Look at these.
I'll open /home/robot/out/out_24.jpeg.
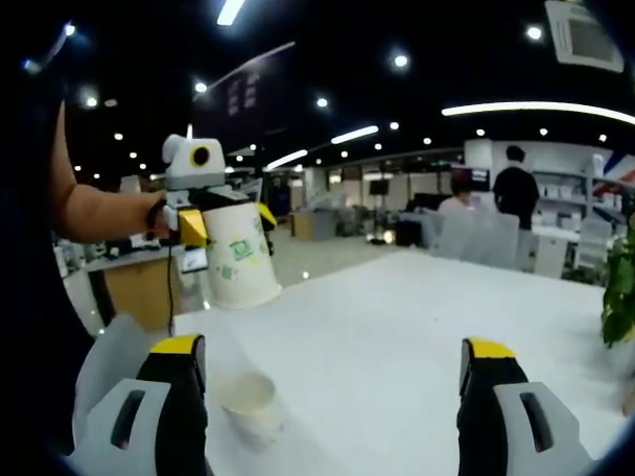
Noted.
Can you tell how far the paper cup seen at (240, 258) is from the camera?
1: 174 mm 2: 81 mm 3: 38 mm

1

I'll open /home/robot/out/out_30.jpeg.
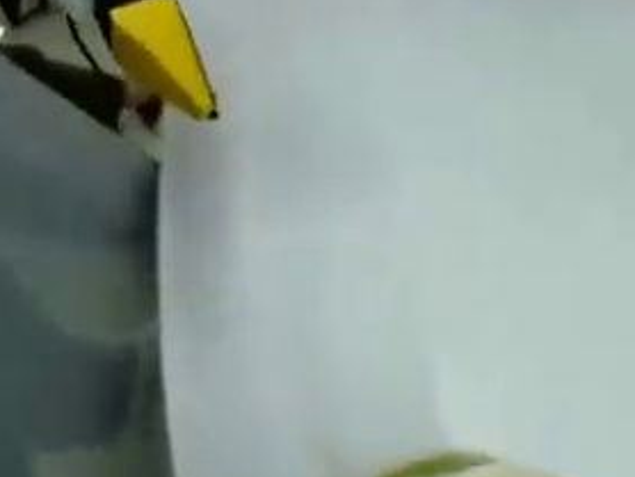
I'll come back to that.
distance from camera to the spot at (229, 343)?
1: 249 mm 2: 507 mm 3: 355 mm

1

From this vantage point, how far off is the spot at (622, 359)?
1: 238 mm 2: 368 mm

1

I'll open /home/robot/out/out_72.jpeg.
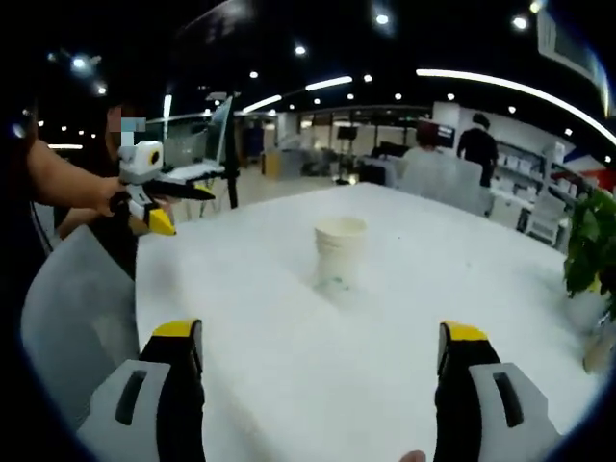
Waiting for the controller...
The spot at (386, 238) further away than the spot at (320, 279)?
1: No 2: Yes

2

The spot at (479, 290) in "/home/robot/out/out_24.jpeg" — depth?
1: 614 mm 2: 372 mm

1

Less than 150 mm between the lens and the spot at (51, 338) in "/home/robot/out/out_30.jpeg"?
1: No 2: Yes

1

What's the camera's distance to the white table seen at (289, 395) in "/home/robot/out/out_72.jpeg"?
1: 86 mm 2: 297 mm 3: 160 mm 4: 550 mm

3

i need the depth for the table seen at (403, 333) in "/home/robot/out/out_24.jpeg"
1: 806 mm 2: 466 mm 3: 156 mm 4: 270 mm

2

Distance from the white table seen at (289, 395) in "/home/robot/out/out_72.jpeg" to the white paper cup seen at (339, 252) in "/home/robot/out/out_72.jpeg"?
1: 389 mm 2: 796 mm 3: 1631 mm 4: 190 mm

4

